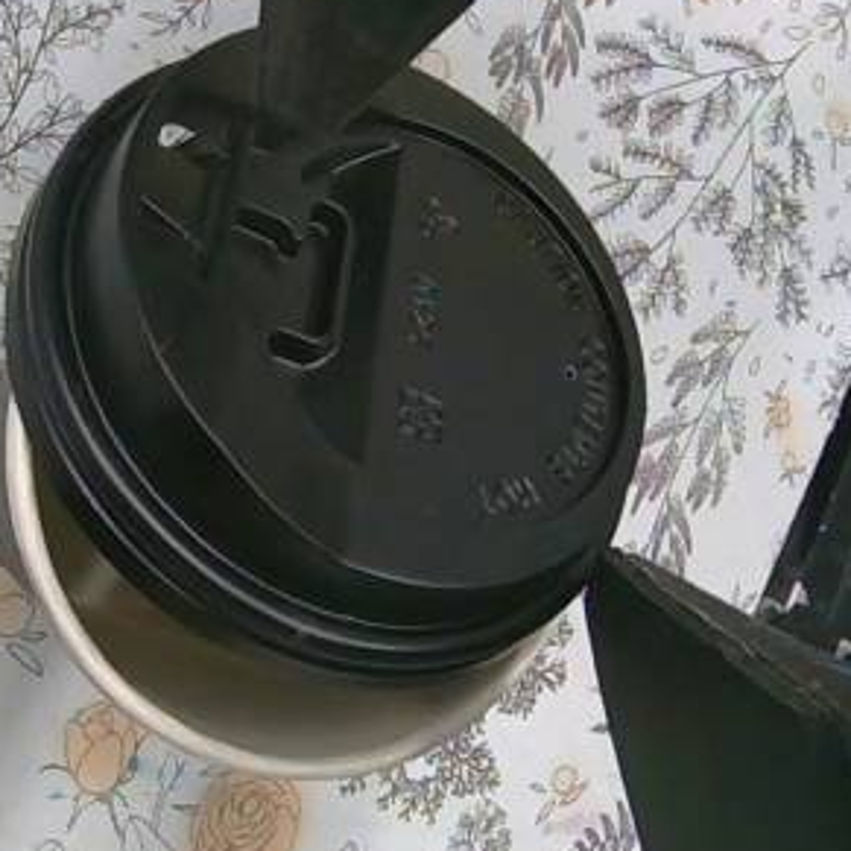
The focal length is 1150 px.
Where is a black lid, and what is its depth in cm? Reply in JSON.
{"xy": [331, 381], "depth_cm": 13.5}
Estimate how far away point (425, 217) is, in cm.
15.2
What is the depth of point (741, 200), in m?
0.337
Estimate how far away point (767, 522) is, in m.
0.335
